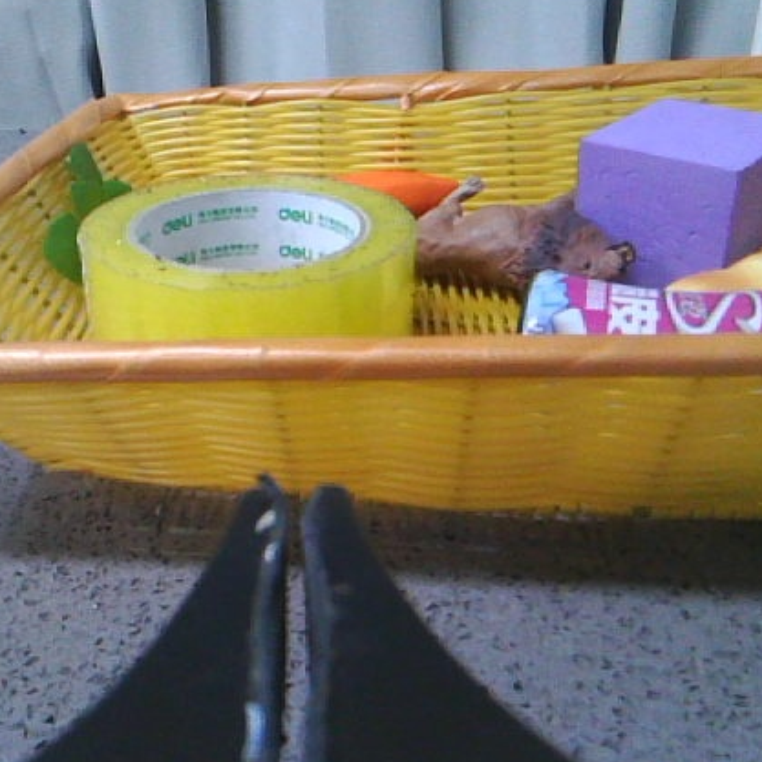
- Would the yellow tape roll be cut away before the middle if you cropped the photo bit by bit from its left side?
- Yes
- Pushing it away from the image centre, which direction does the yellow tape roll go: right or left?
- Left
